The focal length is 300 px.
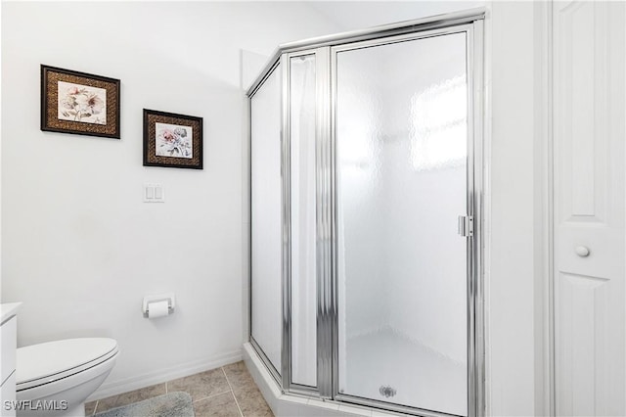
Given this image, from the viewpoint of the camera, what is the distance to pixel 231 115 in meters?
2.13

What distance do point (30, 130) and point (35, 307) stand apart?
923 millimetres

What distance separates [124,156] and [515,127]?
1999 mm

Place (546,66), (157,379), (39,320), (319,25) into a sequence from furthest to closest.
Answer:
1. (319,25)
2. (157,379)
3. (39,320)
4. (546,66)

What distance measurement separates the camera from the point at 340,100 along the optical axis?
144cm

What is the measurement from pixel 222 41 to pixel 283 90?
35.8 inches

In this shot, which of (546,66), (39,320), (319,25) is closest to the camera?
(546,66)

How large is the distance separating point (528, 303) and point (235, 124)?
1957 mm

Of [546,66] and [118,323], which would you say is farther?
[118,323]

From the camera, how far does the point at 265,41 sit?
2275 millimetres

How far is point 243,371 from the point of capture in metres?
2.01

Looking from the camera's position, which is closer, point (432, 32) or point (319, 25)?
point (432, 32)

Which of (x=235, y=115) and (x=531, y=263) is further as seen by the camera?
(x=235, y=115)

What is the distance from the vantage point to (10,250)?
1.51 metres

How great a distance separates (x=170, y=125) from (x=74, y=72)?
53 cm

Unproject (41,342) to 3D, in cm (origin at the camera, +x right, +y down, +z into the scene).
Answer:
(-143, 70, 158)

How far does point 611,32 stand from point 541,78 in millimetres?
204

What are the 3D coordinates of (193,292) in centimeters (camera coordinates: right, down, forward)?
(-80, 56, 200)

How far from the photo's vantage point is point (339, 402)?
1.42m

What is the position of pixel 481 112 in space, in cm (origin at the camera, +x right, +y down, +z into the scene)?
(68, -39, 121)

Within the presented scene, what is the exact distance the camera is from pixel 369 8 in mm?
2365

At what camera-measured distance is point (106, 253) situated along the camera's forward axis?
174 cm

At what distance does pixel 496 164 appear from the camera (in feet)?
3.85
